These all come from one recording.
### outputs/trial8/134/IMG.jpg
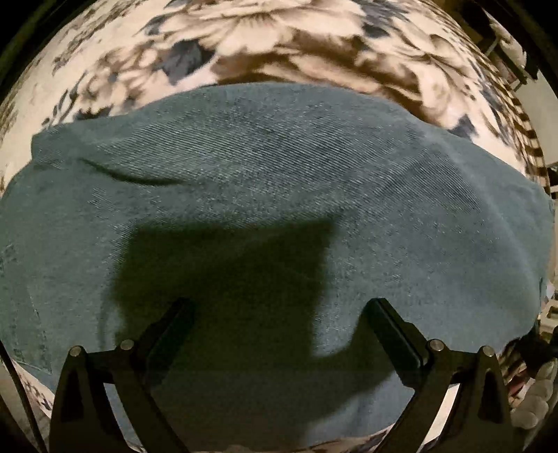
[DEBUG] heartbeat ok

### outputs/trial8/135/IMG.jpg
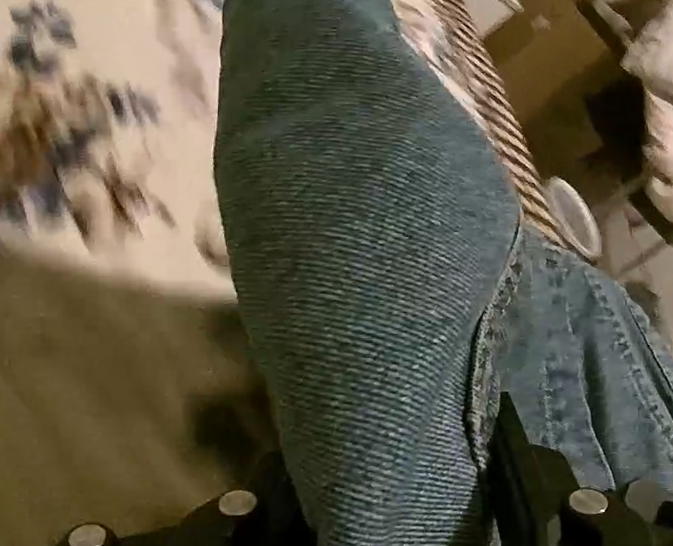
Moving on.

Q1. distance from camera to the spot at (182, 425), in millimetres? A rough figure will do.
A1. 254 mm

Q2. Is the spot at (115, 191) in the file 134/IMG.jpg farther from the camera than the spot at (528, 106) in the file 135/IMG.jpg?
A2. No

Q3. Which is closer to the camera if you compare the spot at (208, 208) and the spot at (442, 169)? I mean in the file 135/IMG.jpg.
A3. The spot at (442, 169)

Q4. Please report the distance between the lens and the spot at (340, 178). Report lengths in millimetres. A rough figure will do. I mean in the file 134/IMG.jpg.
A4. 89 mm

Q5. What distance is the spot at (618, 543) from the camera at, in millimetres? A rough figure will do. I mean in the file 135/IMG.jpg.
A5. 61 mm

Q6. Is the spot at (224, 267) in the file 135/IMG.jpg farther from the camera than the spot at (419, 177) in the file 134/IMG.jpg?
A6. Yes

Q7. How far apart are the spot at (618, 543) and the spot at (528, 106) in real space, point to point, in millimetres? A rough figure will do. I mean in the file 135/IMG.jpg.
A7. 1896 mm

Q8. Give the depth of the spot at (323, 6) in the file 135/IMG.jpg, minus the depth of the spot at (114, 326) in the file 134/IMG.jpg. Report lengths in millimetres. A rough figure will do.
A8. 33 mm

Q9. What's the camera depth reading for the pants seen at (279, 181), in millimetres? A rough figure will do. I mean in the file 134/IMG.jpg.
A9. 87 mm

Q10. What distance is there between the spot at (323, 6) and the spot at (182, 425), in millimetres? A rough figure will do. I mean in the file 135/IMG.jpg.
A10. 215 mm

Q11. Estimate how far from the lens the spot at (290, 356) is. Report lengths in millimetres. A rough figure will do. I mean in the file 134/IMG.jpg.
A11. 91 mm

